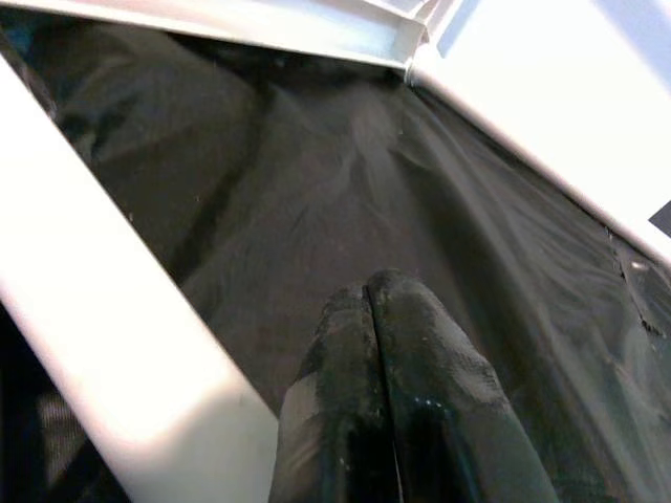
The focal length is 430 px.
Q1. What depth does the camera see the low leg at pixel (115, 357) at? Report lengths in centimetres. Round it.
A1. From where the picture was taken, the low leg at pixel (115, 357) is about 11 cm away.

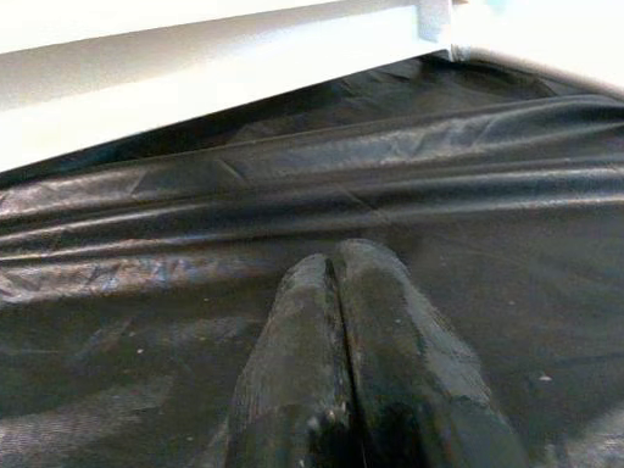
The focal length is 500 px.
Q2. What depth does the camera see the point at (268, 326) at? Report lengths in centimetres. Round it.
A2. From where the picture was taken, the point at (268, 326) is about 7 cm away.

